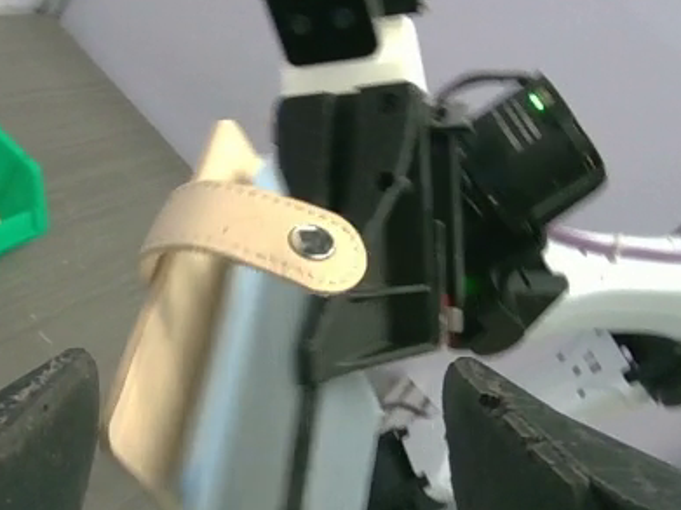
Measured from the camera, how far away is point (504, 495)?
10.8 cm

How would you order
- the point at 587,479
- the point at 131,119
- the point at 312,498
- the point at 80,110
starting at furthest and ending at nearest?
1. the point at 131,119
2. the point at 80,110
3. the point at 312,498
4. the point at 587,479

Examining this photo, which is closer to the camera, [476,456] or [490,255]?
[476,456]

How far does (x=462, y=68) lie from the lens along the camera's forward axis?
2.813 feet

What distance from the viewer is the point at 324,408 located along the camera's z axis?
0.736 ft

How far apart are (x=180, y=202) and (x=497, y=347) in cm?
28.1

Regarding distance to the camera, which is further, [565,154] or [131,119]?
[131,119]

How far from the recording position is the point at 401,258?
0.920 ft

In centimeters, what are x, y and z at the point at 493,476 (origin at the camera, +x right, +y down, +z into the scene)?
(2.3, 3.3, 11.3)

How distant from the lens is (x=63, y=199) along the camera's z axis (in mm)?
807

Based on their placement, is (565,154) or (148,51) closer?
(565,154)

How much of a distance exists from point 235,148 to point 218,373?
0.210ft

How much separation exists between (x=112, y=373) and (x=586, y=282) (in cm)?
44.3

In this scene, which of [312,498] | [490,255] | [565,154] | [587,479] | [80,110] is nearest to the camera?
[587,479]

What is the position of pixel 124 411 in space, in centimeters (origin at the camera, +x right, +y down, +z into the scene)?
(-4.7, 3.4, 15.9)

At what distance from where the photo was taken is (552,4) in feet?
2.640

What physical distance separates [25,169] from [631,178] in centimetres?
61.6

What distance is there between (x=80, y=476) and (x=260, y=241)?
58 mm

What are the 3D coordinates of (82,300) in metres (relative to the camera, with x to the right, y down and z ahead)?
(-0.258, 0.045, 0.734)

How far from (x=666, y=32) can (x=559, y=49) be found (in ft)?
0.329

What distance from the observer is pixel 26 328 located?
66.6 centimetres

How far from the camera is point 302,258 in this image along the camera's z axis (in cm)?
15.6

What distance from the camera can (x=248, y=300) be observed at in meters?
0.187
